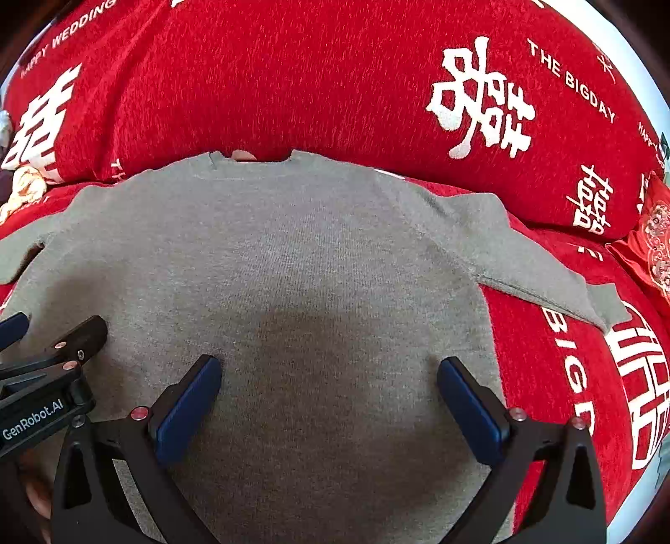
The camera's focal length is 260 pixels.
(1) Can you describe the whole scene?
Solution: A plain grey top is laid out on red bedding decorated with white Chinese characters and English words such as "THE BIGDAY". Black gripper jaws with dark blue pads reach in from the bottom, and a label on the left reads "GenRobotAI". Part of a red patterned item is visible at the right edge.
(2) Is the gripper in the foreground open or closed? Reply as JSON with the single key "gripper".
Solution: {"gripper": "open"}
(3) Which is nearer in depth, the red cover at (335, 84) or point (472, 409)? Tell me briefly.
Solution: It's point (472, 409).
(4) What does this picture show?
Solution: A grey long-sleeved top lies spread out on red bedding with white Chinese characters, with black gripper jaws with blue pads in the foreground.
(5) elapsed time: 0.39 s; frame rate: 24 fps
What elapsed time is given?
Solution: 0.39 s
